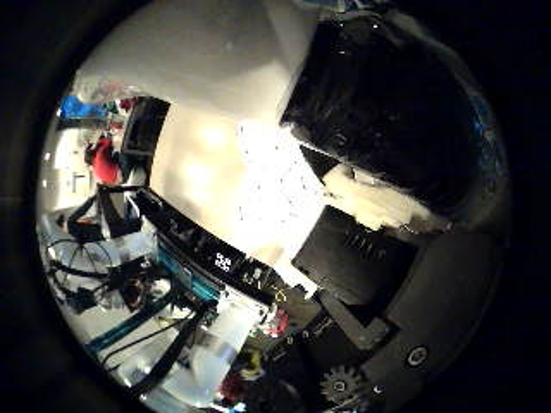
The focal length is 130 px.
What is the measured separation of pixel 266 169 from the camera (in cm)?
27.0

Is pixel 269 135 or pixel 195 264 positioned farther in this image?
pixel 195 264

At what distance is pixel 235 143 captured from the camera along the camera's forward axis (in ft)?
1.06

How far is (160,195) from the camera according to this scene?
0.43 meters

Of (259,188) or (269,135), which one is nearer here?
(269,135)

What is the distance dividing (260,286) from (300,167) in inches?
30.66

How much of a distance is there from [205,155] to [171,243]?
12.56 inches

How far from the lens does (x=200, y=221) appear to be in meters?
0.38

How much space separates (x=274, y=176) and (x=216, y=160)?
194mm

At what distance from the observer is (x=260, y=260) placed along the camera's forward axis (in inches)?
13.20

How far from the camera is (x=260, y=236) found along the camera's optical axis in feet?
1.08

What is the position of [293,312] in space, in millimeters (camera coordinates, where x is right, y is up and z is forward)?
(194, -1135, 1099)

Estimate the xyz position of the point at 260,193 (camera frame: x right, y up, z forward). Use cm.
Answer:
(-3.3, 2.3, 30.6)

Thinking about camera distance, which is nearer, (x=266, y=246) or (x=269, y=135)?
(x=269, y=135)

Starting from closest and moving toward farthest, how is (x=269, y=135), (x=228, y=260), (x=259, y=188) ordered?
1. (x=269, y=135)
2. (x=259, y=188)
3. (x=228, y=260)

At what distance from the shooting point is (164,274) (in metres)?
0.38

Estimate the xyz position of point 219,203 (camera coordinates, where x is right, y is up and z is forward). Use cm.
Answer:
(-15.5, -0.2, 35.1)

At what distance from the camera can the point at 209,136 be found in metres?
0.34

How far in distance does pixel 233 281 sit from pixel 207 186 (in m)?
0.29

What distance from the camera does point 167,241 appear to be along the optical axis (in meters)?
0.37

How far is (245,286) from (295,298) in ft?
3.42

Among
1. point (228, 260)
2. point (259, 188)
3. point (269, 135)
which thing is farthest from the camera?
point (228, 260)

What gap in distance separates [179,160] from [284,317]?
5.057ft
